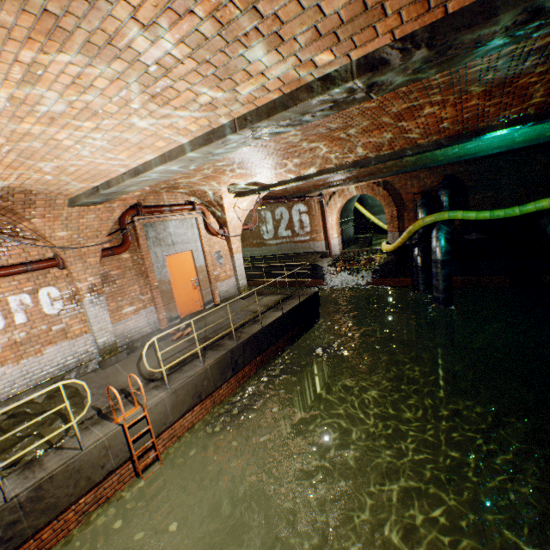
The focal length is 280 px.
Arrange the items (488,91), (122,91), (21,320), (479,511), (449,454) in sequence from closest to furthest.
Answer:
(122,91)
(488,91)
(21,320)
(479,511)
(449,454)

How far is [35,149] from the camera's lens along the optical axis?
3.37m

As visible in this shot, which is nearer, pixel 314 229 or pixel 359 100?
pixel 359 100

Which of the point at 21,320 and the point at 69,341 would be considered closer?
the point at 21,320

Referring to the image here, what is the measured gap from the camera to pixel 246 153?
18.6 feet

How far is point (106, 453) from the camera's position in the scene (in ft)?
16.6

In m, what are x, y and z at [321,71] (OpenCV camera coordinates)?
(0.38, -1.65, 2.23)

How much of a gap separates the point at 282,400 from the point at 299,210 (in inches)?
520

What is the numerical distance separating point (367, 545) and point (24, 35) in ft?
35.9

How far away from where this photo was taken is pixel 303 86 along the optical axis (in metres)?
2.39

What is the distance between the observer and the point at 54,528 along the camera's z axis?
447cm

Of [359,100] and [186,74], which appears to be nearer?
[186,74]

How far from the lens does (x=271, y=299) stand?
1147 centimetres

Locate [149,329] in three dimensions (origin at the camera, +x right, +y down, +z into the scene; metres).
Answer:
(-3.74, 1.62, 8.18)

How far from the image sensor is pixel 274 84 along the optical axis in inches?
93.4

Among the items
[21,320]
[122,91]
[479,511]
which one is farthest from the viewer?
[479,511]

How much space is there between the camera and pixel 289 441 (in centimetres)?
973

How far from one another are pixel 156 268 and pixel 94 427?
14.2ft

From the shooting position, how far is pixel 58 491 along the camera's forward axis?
4.46 metres

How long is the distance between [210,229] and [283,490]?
8.79m

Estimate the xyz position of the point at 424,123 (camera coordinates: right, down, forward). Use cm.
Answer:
(285, -290, 526)

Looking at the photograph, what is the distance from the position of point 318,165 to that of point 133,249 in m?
5.64

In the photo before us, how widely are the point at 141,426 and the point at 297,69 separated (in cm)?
651
